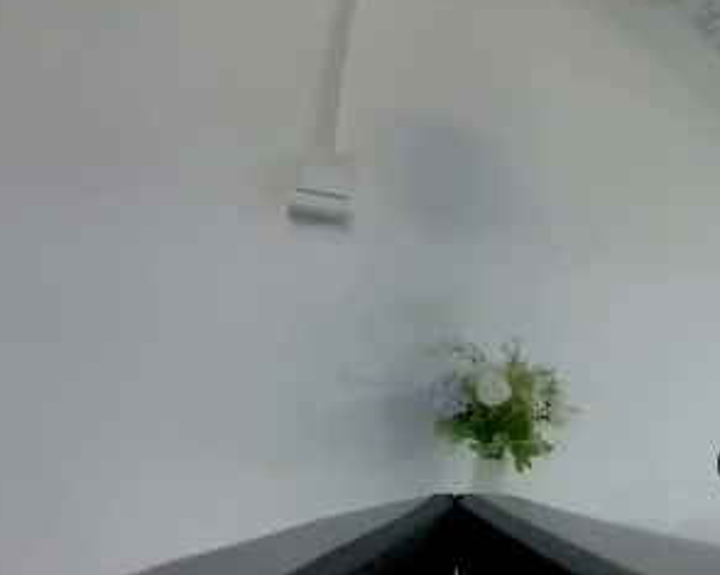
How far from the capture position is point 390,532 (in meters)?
0.082

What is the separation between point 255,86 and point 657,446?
42.82 inches

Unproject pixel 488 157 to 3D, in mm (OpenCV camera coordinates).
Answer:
(219, -235, 610)

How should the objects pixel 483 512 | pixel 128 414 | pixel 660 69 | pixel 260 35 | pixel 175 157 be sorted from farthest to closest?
1. pixel 660 69
2. pixel 260 35
3. pixel 175 157
4. pixel 128 414
5. pixel 483 512

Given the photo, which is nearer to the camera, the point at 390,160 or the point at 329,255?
the point at 329,255

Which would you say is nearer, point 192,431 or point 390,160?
point 192,431

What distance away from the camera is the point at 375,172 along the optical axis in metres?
0.553

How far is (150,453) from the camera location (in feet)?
1.405

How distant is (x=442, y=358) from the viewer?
0.538m

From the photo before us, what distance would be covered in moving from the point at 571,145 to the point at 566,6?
0.471 metres

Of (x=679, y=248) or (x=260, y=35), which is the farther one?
(x=679, y=248)

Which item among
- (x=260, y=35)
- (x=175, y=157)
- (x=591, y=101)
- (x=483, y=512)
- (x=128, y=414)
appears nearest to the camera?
(x=483, y=512)

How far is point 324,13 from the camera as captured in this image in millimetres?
570

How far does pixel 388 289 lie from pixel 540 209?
341 mm

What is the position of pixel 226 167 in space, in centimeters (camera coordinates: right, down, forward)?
(-18.4, -16.3, 50.2)

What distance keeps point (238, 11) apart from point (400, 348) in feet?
1.955

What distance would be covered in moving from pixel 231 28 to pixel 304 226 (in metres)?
0.349

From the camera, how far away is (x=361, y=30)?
1.909 ft

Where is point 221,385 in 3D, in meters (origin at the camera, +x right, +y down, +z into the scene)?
(-0.178, 0.121, 0.463)

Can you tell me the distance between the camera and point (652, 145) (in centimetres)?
76.5

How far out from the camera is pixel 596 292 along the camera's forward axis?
24.98 inches

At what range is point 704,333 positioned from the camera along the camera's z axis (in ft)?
2.400

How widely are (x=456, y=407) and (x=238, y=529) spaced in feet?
1.091
